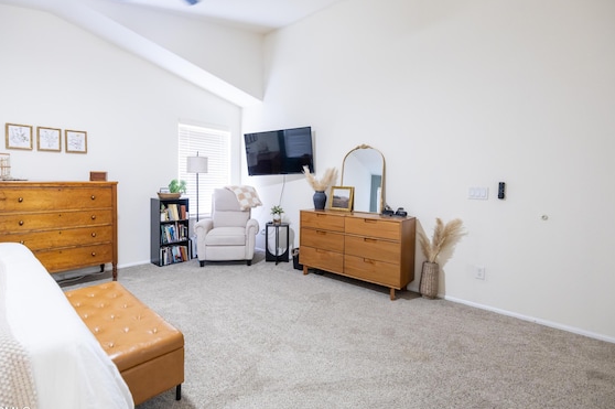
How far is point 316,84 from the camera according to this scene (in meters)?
4.32

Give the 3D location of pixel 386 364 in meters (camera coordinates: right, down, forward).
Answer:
(0.52, 1.05, 2.11)

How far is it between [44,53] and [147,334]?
3.71m

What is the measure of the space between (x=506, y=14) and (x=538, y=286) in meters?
2.42

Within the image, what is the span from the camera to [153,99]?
4381mm

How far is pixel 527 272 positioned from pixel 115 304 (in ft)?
10.6

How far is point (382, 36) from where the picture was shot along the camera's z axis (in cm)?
363

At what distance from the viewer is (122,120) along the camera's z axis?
4.12 meters

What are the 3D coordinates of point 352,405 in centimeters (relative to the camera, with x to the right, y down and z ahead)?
(24, 109, 174)

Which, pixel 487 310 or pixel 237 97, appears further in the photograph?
pixel 237 97

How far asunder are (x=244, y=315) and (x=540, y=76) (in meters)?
3.28

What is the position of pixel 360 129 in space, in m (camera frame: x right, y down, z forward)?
(0.66, -0.93, 3.90)

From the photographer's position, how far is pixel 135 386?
150 cm

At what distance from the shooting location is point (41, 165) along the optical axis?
356 centimetres

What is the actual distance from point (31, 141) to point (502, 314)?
17.0 ft

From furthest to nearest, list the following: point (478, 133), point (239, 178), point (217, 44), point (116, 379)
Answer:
point (239, 178) > point (217, 44) > point (478, 133) > point (116, 379)

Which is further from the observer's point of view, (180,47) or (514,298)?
(180,47)

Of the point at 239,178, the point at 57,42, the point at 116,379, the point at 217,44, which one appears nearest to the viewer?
the point at 116,379

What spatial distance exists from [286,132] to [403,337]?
3080mm

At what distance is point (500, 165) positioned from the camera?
2912mm

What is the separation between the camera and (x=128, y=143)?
4186 mm

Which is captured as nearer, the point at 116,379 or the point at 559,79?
the point at 116,379

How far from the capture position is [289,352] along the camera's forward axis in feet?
7.35
